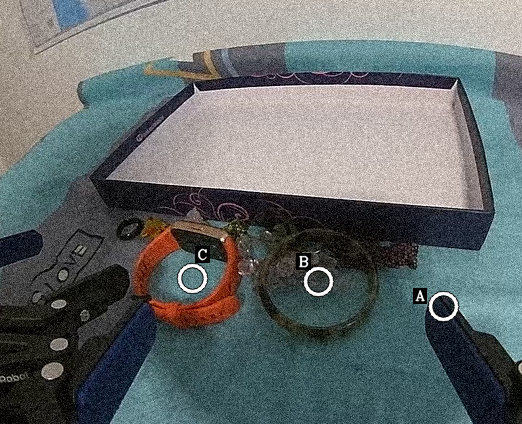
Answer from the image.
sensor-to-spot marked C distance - 19.9 cm.
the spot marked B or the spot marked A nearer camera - The spot marked A.
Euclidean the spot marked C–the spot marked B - 7.8 cm.
